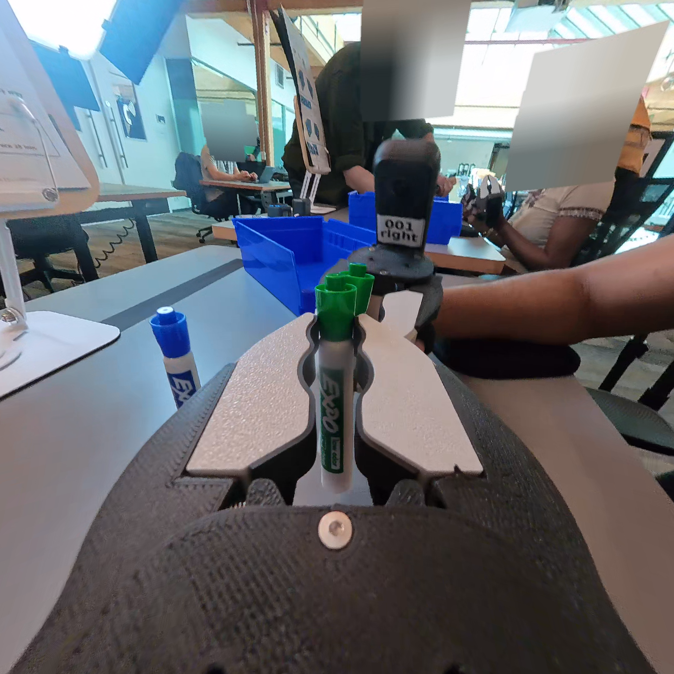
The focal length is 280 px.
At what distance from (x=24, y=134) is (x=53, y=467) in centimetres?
31.5

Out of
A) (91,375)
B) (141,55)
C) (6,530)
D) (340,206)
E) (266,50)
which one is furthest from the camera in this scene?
(266,50)

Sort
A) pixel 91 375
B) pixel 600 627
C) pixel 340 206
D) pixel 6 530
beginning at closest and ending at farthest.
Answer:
pixel 600 627, pixel 6 530, pixel 91 375, pixel 340 206

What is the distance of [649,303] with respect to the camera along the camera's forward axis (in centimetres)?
28.7

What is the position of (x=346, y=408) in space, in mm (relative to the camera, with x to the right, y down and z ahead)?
(5, 36, 142)

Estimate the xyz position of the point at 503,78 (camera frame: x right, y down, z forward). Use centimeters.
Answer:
(274.9, -426.7, 466.7)

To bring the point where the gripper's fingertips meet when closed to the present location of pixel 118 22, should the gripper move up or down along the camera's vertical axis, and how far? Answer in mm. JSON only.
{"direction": "up", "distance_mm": 535}

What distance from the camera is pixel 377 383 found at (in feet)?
0.288

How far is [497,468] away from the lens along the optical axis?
6.4cm

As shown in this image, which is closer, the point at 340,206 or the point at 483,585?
the point at 483,585

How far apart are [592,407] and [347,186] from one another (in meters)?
1.370

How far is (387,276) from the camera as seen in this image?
0.729ft

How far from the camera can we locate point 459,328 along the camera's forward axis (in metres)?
0.342

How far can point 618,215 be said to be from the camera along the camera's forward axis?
1001 mm

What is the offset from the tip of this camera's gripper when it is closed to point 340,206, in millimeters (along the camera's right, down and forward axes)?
(19, -655, 1298)

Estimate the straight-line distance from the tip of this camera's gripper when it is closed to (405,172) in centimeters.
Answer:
12.7

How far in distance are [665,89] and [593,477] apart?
618.6 cm

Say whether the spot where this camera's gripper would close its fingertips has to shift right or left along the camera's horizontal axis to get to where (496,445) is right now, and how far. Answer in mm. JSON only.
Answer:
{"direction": "right", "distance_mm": 39}

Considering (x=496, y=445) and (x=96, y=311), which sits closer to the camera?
(x=496, y=445)

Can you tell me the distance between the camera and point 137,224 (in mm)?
2127

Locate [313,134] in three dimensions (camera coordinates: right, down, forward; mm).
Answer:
(-91, -780, 1088)

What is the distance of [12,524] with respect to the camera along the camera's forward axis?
0.171 metres

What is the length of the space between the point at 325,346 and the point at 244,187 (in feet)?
10.781

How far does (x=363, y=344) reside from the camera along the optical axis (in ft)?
0.343

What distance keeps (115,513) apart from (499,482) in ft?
0.259

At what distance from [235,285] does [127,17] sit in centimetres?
48.9

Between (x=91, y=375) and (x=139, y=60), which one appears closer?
(x=91, y=375)
